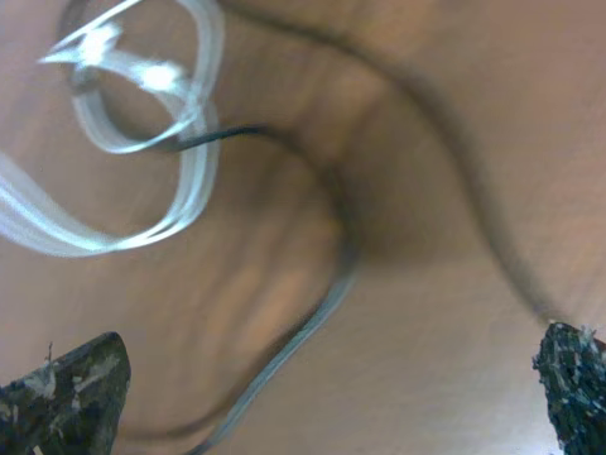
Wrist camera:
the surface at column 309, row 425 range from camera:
0.205 m
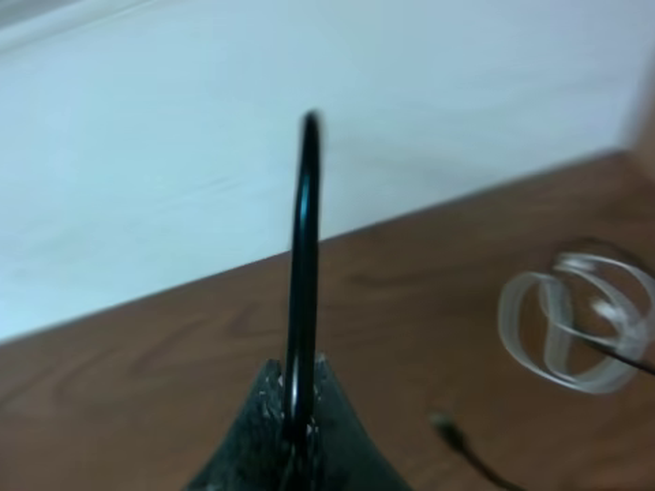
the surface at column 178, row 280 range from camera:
0.595 m
